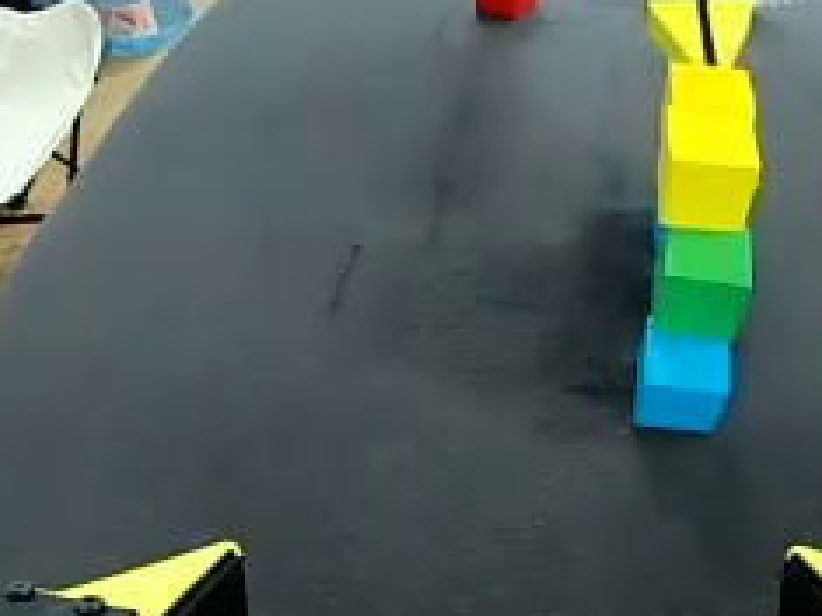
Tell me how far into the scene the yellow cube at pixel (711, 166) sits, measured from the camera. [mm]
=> Roughly 231 millimeters
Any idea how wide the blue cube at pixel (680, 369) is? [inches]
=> Roughly 1.2 inches
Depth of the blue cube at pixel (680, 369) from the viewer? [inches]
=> Roughly 9.8 inches
